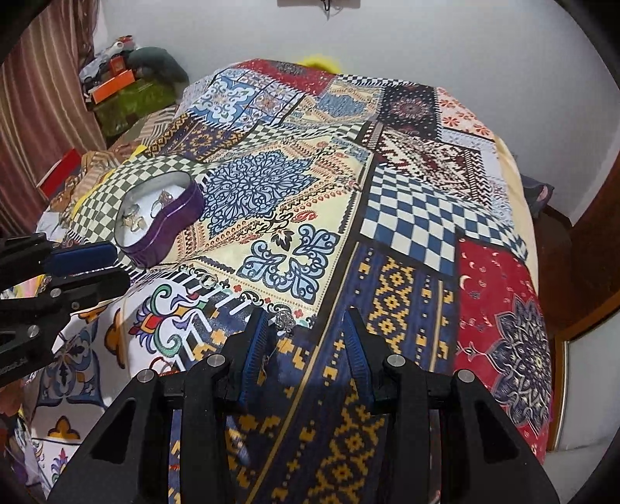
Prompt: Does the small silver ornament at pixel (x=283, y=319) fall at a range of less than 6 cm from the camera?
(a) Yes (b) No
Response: (b) No

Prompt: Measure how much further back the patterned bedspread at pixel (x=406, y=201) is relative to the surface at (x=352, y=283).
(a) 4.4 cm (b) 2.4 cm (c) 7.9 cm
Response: (a) 4.4 cm

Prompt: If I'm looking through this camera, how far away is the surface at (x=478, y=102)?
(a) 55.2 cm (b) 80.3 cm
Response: (b) 80.3 cm

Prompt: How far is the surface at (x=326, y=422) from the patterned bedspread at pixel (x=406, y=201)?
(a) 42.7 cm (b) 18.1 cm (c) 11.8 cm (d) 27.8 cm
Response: (b) 18.1 cm

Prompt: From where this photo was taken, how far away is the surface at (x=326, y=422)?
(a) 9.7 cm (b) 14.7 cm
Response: (a) 9.7 cm

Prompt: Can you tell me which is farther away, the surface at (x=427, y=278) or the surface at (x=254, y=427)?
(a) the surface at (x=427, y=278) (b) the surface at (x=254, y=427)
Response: (a) the surface at (x=427, y=278)

